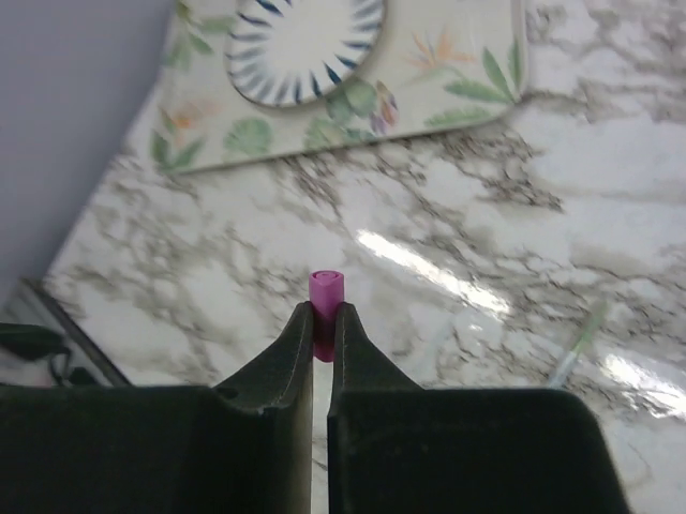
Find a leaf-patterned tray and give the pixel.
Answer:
(472, 75)

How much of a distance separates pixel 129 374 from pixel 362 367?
0.49m

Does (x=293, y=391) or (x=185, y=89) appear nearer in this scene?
(x=293, y=391)

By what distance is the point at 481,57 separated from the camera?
0.40 meters

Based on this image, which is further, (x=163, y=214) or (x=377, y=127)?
(x=163, y=214)

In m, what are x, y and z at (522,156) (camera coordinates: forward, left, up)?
(0.370, -0.156, 0.091)

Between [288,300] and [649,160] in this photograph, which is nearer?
[649,160]

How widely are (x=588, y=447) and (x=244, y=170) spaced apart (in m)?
0.49

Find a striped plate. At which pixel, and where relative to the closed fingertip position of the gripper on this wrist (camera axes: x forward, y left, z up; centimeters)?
(300, 43), offset (33.2, 4.6, 26.8)

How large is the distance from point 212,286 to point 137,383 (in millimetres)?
146

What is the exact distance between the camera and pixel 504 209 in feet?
1.20

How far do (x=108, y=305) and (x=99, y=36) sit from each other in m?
0.35

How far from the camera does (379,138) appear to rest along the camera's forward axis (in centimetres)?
42.3

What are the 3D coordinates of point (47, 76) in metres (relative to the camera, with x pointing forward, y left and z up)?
(0.515, 0.370, 0.227)

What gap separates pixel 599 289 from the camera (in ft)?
1.06

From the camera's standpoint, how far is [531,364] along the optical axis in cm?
33.1

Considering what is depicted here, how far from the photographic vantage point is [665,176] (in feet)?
1.06

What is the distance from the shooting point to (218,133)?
514 millimetres

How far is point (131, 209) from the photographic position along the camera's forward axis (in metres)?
0.55
